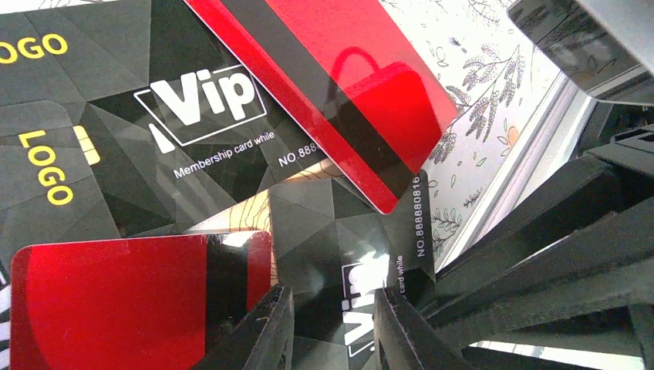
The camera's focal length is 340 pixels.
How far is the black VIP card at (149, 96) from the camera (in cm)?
8.1
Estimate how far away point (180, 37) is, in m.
0.081
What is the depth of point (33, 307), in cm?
6.5
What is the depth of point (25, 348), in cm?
6.5
